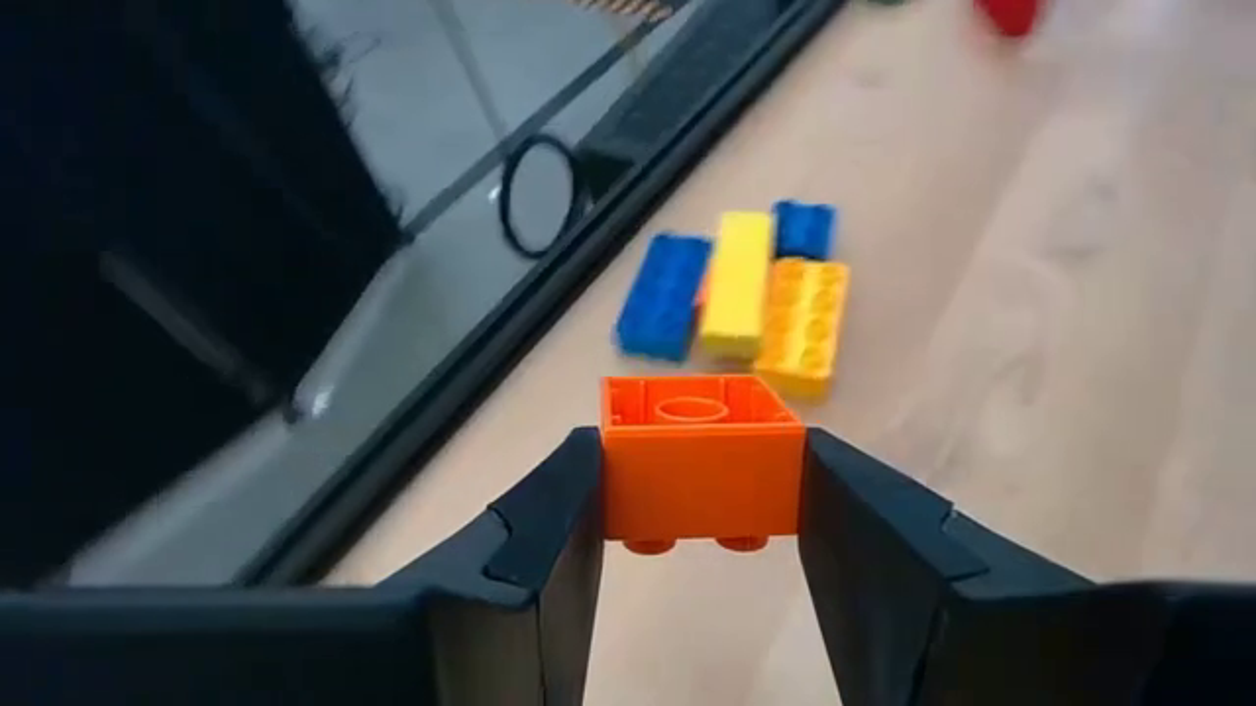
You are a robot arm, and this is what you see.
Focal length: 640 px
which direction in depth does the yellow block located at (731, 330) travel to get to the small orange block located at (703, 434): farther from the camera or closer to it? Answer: closer
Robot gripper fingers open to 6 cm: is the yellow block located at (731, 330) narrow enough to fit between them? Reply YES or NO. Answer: YES
